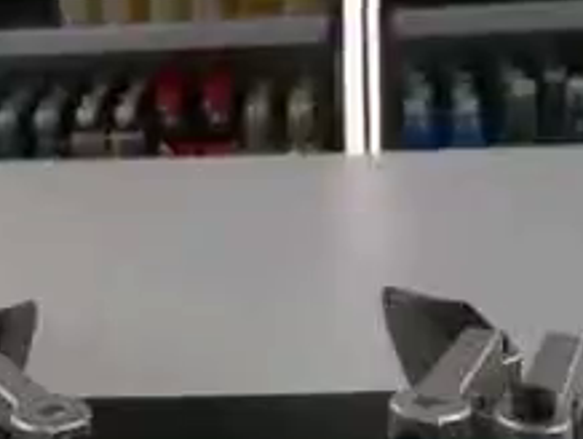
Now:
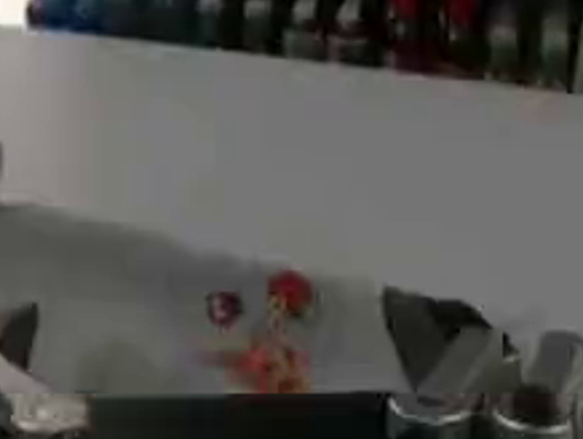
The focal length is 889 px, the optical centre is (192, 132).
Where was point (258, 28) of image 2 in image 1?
[48, 135]
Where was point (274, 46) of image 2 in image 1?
[63, 150]
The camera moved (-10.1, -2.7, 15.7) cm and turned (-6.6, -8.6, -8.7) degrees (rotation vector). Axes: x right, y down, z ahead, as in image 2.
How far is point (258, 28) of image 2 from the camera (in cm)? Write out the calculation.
Match in image 1: (48, 135)
Lens distortion: small
Without the rotation = (48, 135) rotated by (6.6, 8.6, 8.7) degrees = (191, 21)
Parallax in x = 191 - 258 = -67 px
Pixels from centre = 191 - 192 = -1 px
Depth = (focal length · move right - pixels from centre · move ahead) / parallax = (889 · (-10.1) - (-1) · 15.7) / (-67) = (-8978.9 - (-15.7)) / (-67) = -8963.2 / (-67) = 133.8 cm
